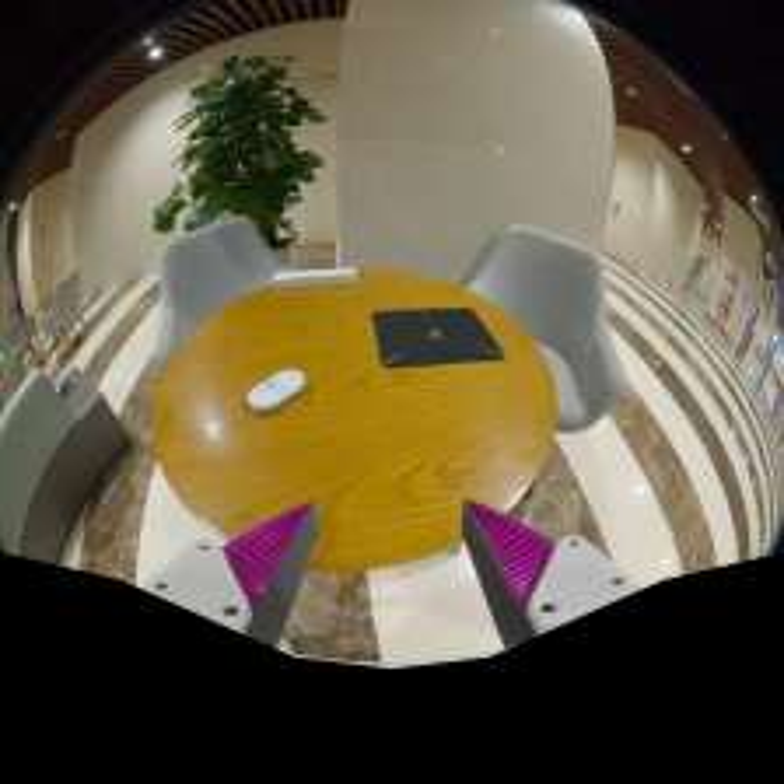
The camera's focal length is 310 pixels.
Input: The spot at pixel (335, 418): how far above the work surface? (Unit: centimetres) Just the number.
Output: 0
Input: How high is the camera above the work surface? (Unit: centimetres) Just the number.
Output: 35
